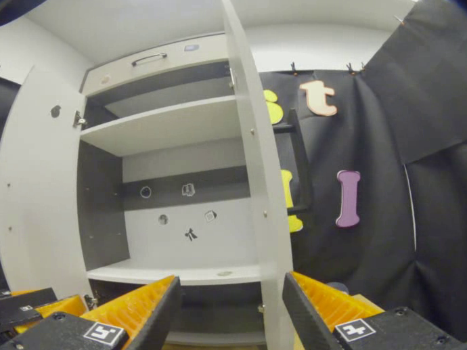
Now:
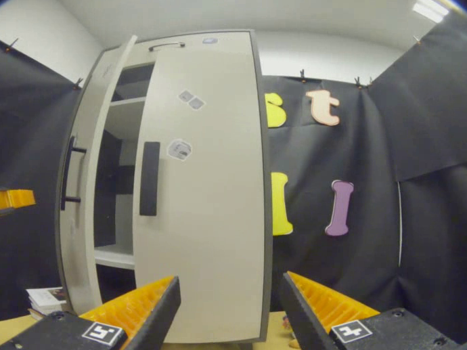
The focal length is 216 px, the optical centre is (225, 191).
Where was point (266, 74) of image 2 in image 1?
[259, 71]
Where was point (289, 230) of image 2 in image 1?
[299, 226]
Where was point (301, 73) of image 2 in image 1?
[292, 66]
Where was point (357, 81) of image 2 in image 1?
[349, 68]
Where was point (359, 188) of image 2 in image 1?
[365, 176]
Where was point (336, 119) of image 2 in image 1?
[334, 109]
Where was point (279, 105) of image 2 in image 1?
[275, 102]
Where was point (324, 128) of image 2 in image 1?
[323, 120]
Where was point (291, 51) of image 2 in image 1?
[278, 44]
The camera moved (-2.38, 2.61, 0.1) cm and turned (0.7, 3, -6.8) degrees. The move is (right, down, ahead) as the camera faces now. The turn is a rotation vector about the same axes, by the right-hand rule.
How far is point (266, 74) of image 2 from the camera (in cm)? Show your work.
In image 1: (259, 71)
Lens distortion: too large to triangulate
Estimated depth ≈ 113.2 cm
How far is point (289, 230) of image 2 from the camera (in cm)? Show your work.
In image 1: (299, 226)
Lens distortion: too large to triangulate
Estimated depth ≈ 92.1 cm
